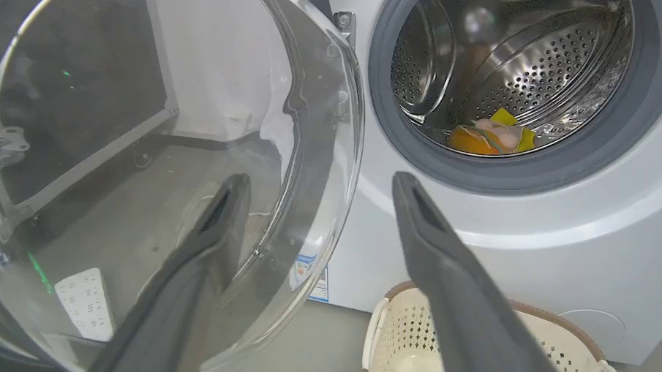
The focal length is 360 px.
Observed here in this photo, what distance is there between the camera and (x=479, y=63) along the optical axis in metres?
0.760

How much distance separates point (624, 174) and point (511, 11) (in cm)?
41.9

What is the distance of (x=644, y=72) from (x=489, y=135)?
29.7 cm

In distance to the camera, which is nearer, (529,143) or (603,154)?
(603,154)

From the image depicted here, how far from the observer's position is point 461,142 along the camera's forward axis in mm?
702

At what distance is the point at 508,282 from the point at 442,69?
0.471 meters

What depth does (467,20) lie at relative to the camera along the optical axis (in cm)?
71.8

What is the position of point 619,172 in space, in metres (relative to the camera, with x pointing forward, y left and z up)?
(0.442, -0.360, 0.017)

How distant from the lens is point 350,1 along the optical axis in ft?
1.362

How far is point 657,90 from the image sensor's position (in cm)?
38.1

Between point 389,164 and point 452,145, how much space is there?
0.881 ft

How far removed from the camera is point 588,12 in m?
0.632

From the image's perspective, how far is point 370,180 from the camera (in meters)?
0.541

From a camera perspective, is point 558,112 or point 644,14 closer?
point 644,14

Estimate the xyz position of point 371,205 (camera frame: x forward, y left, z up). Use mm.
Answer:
(547, -61, -30)

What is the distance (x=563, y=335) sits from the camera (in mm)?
523

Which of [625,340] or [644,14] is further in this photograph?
[625,340]
